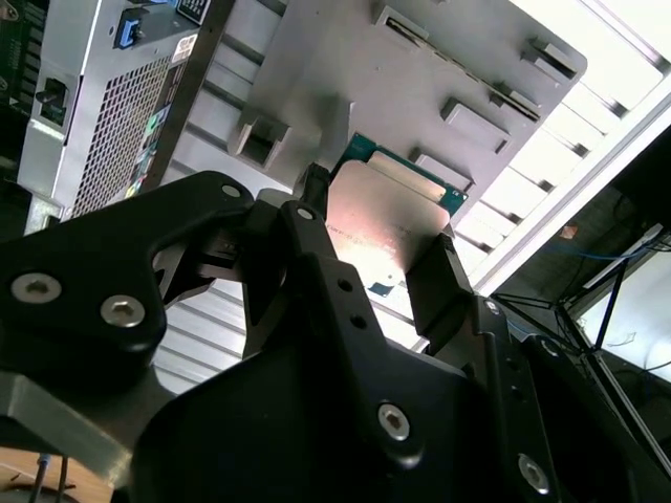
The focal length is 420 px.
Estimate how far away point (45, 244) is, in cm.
6.9
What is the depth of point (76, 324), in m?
0.06
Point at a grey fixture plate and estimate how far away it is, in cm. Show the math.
Pixel: (333, 49)
Edges: (264, 63), (539, 125)
Size in pixels = sqrt((539 - 264)^2 + (125 - 63)^2) = 282 px
True size ≈ 21.5 cm
Depth = focal length * true size / size in pixels = 420 * 21.5 / 282 = 32.0 cm
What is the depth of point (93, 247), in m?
0.07
